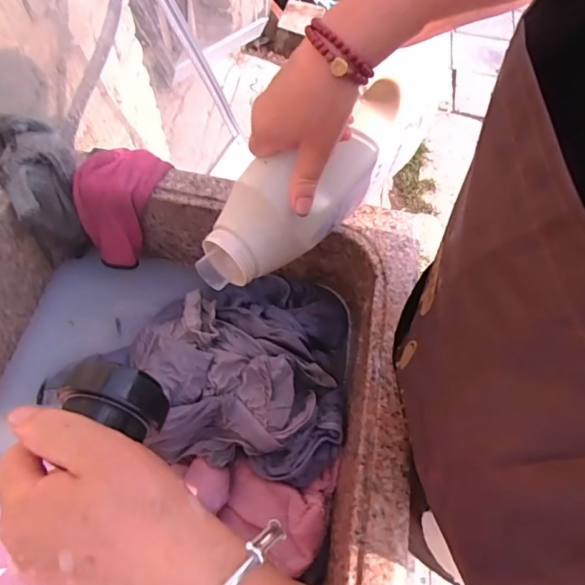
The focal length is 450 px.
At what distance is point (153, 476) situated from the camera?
20.3cm

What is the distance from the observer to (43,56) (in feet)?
2.170

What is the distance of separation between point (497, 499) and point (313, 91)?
27.0 cm

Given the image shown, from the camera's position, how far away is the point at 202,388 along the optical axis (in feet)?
1.710

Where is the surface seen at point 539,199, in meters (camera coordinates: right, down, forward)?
(0.077, -0.029, 0.142)

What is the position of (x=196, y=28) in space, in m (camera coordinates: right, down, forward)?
(-0.318, -0.873, 1.500)

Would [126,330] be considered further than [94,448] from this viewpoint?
Yes

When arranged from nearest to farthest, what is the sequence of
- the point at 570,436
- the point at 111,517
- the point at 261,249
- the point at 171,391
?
the point at 570,436, the point at 111,517, the point at 261,249, the point at 171,391

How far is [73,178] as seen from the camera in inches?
21.50

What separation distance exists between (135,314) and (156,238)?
11.5cm

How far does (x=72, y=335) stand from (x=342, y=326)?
37.1 centimetres

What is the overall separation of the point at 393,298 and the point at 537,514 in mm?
370

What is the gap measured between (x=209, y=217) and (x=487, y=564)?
1.577ft

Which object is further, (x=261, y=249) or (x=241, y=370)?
(x=241, y=370)

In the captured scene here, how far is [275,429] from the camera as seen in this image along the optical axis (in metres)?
0.508

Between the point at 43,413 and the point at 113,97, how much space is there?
32.84 inches

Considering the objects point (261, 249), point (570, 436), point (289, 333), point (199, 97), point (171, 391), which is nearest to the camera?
point (570, 436)

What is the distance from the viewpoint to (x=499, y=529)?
17.6 centimetres

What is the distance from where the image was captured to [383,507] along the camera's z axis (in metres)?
0.412

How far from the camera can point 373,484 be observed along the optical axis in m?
0.421

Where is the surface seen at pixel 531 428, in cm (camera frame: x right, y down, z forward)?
(8.1, 4.6, 15.5)

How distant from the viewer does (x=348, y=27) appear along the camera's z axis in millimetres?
302

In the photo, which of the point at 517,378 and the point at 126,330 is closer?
the point at 517,378
